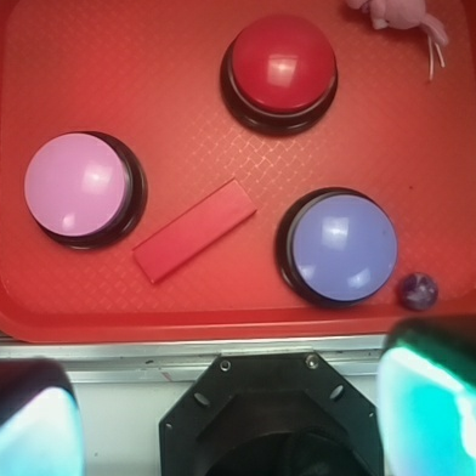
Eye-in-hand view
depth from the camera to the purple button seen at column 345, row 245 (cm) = 27
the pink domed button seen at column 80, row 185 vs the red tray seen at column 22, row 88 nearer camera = pink domed button
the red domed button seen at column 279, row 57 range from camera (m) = 0.27
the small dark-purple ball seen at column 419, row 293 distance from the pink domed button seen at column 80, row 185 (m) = 0.25
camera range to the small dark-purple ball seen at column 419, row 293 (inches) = 11
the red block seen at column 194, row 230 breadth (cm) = 3
